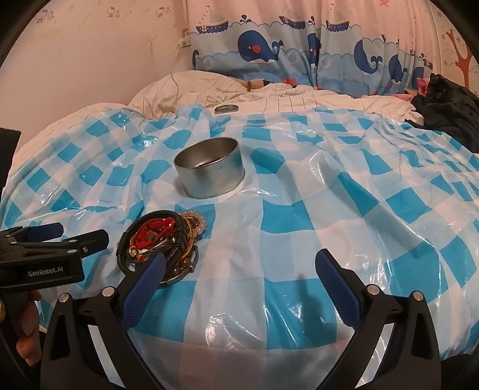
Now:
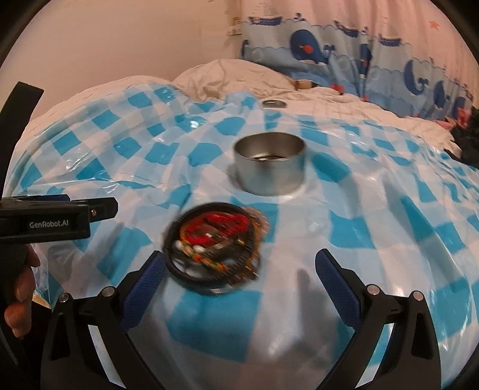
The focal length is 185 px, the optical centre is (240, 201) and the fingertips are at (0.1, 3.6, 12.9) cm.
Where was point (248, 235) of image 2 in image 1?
[178, 233]
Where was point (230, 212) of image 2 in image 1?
[165, 217]
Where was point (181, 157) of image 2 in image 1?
[135, 176]
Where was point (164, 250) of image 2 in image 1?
[118, 256]
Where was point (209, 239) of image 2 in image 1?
[150, 242]
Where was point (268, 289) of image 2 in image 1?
[201, 278]
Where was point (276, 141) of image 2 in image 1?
[213, 147]
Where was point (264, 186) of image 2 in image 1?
[204, 189]
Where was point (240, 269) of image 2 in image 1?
[177, 264]
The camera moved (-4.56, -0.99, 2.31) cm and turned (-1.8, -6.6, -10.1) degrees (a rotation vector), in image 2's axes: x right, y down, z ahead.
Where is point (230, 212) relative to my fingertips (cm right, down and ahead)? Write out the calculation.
Same point in image 1: (165, 217)
Lens distortion: too large to triangulate
Depth by eye: about 16.1 cm
Right of the camera = (x - centre x) * depth / focal length = (230 - 240) * 16.1 / 185 = -0.9 cm
Down from the camera = (y - centre y) * depth / focal length = (212 - 201) * 16.1 / 185 = 1.0 cm
Offset = (right, down, depth) - fingertips = (-0.9, 1.0, 16.1) - (0.1, 3.6, 12.9) = (-1.0, -2.6, 3.2) cm
If I closed now, would that point be between the fingertips? no
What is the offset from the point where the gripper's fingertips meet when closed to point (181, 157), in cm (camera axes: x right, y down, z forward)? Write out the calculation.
Same point in image 1: (135, 176)
Lens distortion: too large to triangulate
Depth by eye: about 27.5 cm
Right of the camera: about -9.2 cm
Down from the camera: about -7.0 cm
Offset = (right, down, depth) - fingertips = (-9.2, -7.0, 27.5) - (0.1, 3.6, 12.9) = (-9.3, -10.6, 14.6) cm
If I closed now, would that point be between the fingertips? no
